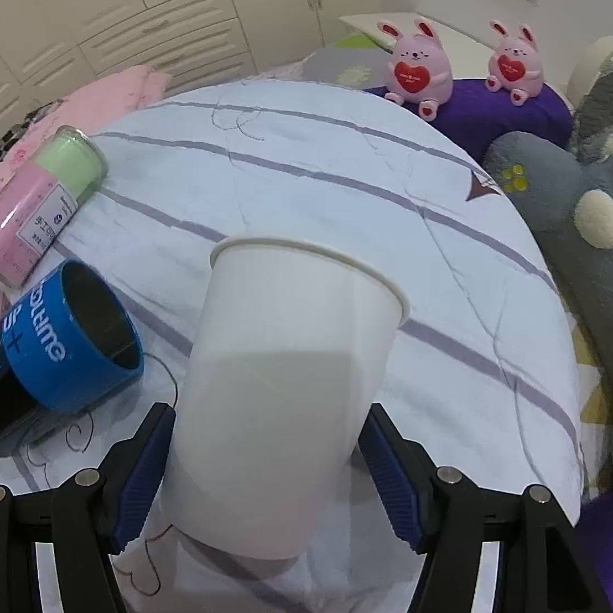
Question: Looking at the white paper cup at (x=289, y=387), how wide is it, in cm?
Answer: It measures about 5.3 centimeters.

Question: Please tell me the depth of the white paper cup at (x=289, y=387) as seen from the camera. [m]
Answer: 0.084 meters.

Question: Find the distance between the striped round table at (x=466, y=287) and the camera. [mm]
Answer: Depth: 141 millimeters.

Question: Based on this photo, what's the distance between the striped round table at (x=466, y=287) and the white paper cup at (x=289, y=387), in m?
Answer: It's about 0.110 meters.

